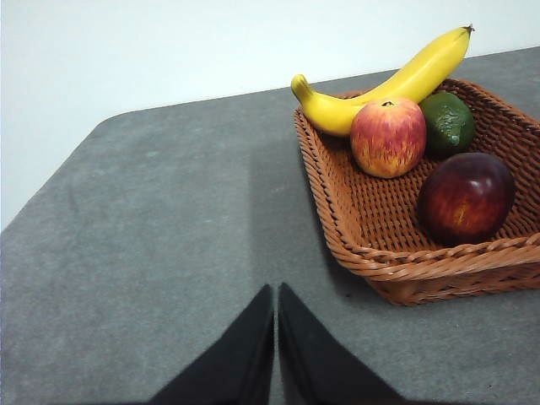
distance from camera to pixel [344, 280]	11 inches.
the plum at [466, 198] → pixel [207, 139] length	15 inches.
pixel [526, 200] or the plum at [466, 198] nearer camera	The plum at [466, 198].
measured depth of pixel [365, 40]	27 inches.
